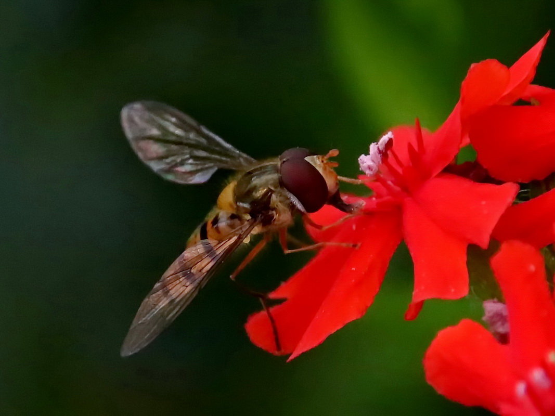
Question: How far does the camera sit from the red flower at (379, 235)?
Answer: 45 millimeters

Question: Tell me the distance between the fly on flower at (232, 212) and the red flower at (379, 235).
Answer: 9 millimeters

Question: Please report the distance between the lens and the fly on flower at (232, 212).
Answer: 52 millimeters

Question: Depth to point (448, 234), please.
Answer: 41 millimeters

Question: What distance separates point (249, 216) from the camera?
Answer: 51 millimeters

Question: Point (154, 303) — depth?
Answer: 47 millimeters

